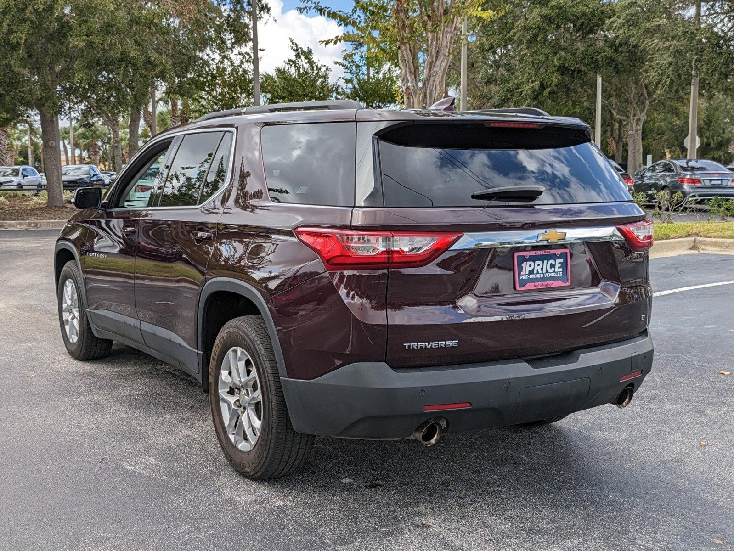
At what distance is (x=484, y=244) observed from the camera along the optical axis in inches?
128

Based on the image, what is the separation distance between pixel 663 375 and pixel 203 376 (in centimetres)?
354

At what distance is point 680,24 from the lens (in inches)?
1139

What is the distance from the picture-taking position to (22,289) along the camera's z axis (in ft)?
33.1

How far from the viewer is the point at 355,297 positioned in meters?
3.15

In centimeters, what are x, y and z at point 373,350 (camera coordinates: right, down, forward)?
(3, 32, 315)

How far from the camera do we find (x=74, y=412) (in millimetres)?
4938

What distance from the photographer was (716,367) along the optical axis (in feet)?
19.4

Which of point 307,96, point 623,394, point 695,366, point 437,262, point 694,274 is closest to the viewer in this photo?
point 437,262

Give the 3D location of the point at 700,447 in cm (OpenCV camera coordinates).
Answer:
(192, 99, 430)

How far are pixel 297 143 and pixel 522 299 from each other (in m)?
1.36

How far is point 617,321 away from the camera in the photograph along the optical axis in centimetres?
366

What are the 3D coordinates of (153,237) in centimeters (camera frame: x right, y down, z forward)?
(-135, -24, 475)

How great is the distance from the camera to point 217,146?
433cm

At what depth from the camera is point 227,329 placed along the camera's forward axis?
3.88 m

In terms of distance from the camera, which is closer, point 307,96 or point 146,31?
point 146,31

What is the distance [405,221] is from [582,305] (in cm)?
99

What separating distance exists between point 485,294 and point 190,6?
954 inches

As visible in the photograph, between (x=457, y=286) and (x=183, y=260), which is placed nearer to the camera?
(x=457, y=286)

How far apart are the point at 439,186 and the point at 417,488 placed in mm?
1554

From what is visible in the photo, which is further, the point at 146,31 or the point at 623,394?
the point at 146,31

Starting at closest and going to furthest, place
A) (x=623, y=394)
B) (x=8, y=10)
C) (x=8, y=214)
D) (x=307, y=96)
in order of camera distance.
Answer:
(x=623, y=394), (x=8, y=10), (x=8, y=214), (x=307, y=96)

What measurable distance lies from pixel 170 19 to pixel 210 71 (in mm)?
3584
